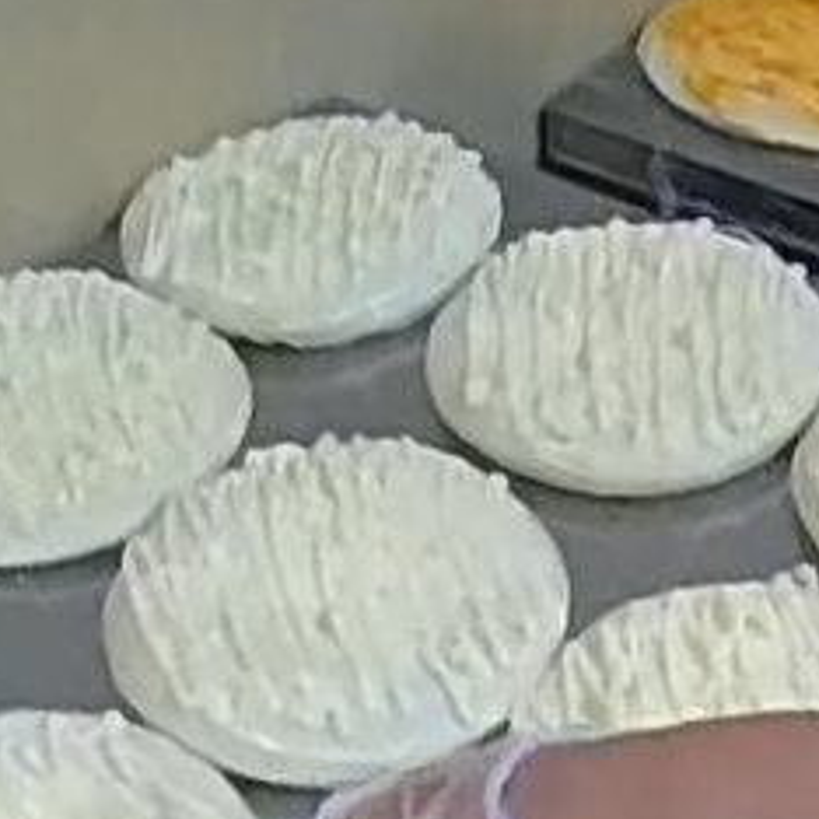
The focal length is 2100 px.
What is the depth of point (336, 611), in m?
0.673
